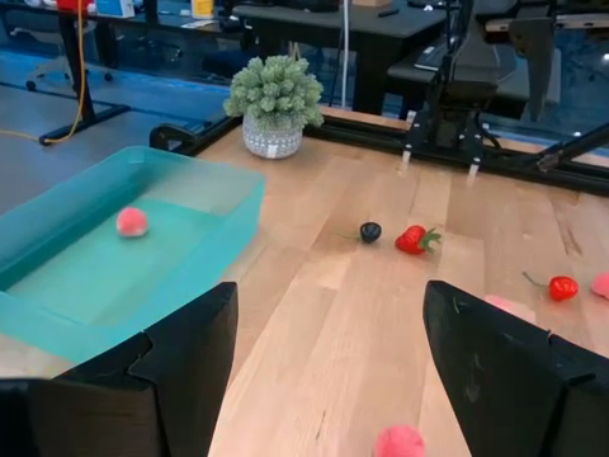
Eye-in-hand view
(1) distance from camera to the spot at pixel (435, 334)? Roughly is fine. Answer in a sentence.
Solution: From the lens, the spot at pixel (435, 334) is about 0.10 meters away.
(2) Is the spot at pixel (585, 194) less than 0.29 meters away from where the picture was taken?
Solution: No
